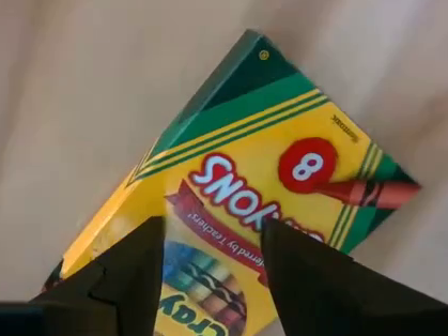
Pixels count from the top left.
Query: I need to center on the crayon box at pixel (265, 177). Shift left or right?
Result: Right, judging by the image.
